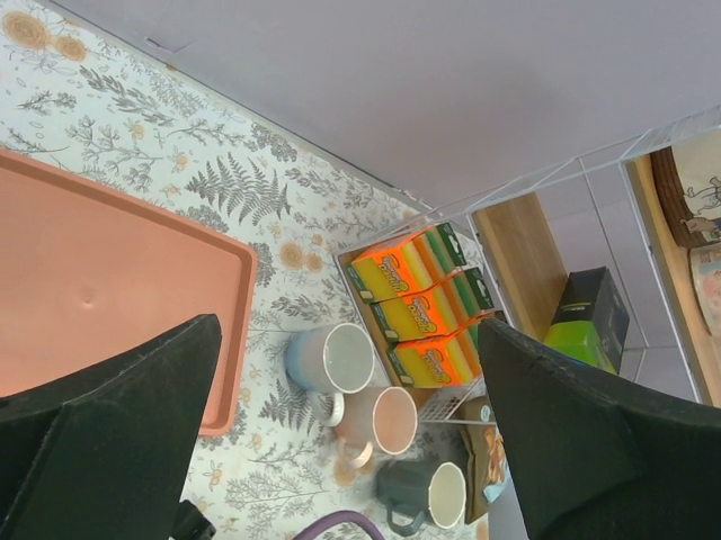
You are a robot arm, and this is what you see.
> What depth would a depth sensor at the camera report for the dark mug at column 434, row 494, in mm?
Its depth is about 592 mm.
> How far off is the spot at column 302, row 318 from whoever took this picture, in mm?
Maybe 629 mm.
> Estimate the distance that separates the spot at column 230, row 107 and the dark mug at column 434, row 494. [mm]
Close to 602 mm.
